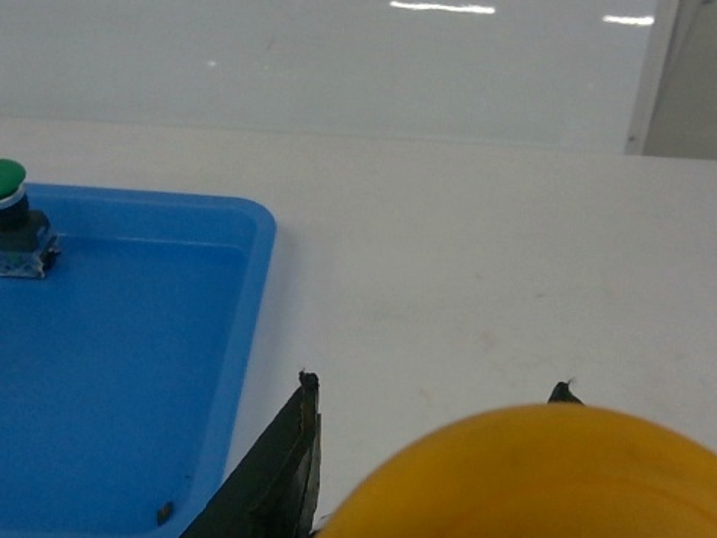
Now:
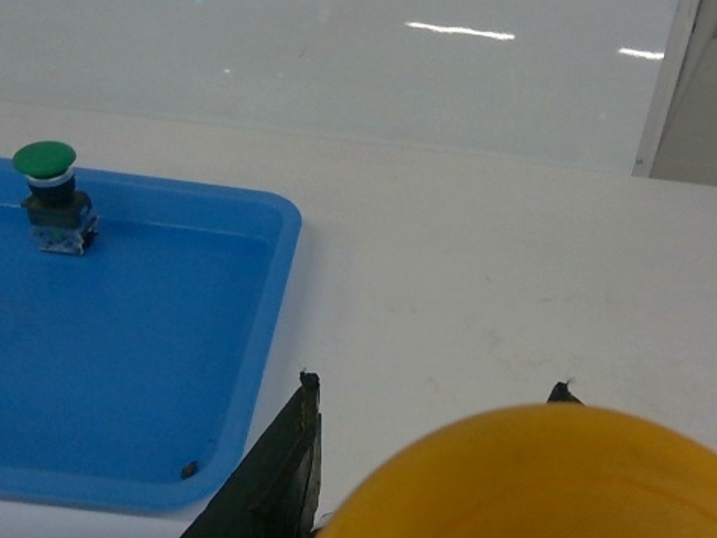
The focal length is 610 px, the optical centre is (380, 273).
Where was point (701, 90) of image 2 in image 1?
[693, 58]
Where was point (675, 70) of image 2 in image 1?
[665, 38]
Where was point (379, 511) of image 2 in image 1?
on the gripper
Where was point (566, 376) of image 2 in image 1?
[566, 376]
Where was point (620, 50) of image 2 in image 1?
[606, 19]
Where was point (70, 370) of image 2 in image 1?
[33, 407]
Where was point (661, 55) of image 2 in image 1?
[650, 21]
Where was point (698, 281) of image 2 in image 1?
[699, 263]
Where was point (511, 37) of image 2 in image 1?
[492, 11]
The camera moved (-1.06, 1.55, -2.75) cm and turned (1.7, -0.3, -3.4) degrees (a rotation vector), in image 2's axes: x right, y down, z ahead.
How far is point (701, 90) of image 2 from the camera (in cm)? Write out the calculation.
In image 1: (693, 58)
Lens distortion: small
Corrected for the turn = (693, 58) rotated by (-1.7, 0.3, 3.4) degrees = (706, 96)
Parallax in y = 96 − 90 = 6 px, too small to triangulate
Depth by eye ≈ 63.1 cm
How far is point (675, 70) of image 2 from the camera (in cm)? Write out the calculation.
In image 1: (665, 38)
Lens distortion: small
Corrected for the turn = (665, 38) rotated by (-1.7, 0.3, 3.4) degrees = (679, 75)
Parallax in y = 75 − 70 = 5 px, too small to triangulate
Depth by eye ≈ 61.2 cm
